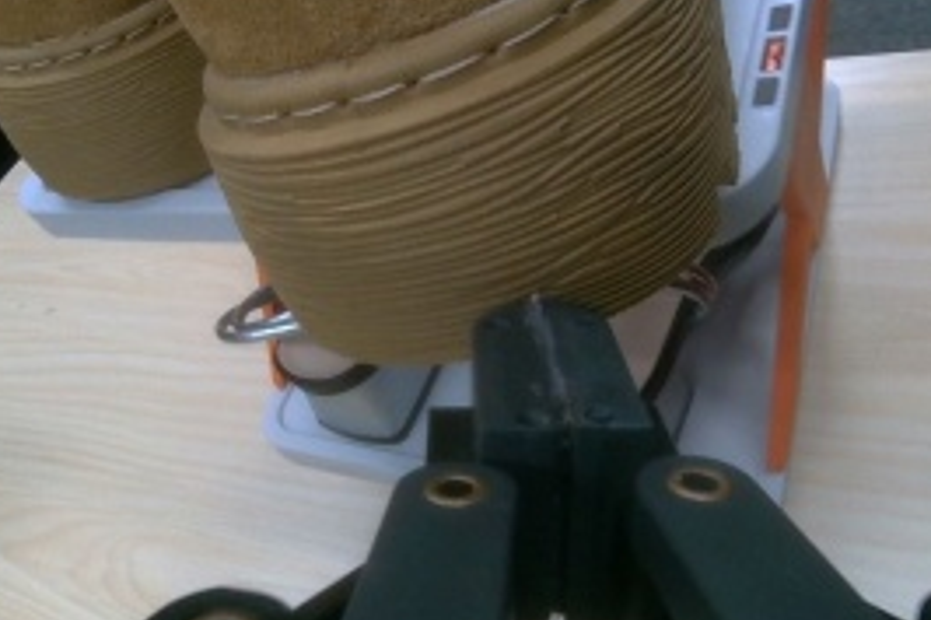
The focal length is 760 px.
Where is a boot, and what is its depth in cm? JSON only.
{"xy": [467, 127], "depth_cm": 9.4}
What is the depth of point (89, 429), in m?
0.43
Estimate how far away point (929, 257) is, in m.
0.32
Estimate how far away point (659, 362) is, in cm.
26.4
